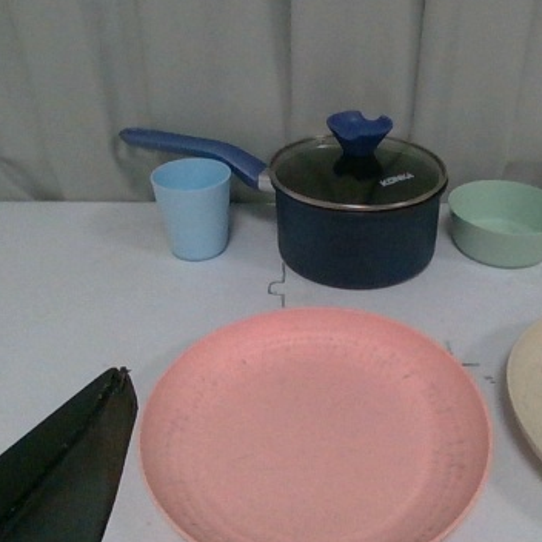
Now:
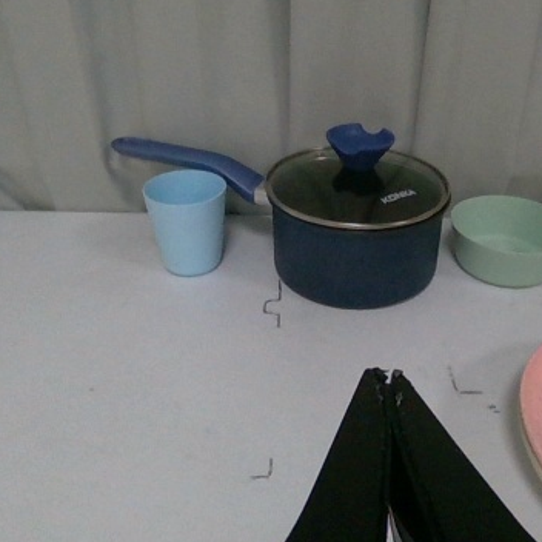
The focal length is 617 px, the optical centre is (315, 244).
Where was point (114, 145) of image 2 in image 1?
[122, 136]
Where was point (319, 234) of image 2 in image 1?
[321, 217]
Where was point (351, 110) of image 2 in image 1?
[351, 99]
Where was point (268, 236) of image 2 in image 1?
[272, 222]
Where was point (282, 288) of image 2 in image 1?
[286, 271]
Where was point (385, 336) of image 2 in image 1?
[385, 314]
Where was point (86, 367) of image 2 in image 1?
[99, 345]
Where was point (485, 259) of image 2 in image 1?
[482, 241]
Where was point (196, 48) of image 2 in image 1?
[200, 40]
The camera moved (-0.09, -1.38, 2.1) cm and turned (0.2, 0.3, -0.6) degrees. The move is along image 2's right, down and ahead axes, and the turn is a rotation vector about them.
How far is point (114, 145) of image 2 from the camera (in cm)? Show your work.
Match in image 1: (122, 136)
Lens distortion: small
Corrected for the turn = (122, 136) rotated by (-0.2, -0.3, 0.6) degrees = (120, 136)
Shift in y = 136 - 145 = -9 px, too small to triangulate
Depth ≈ 62.0 cm
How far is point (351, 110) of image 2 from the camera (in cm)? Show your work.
Match in image 1: (351, 99)
Lens distortion: small
Corrected for the turn = (351, 99) rotated by (-0.2, -0.3, 0.6) degrees = (349, 102)
Shift in y = 102 - 110 = -8 px, too small to triangulate
Depth ≈ 60.4 cm
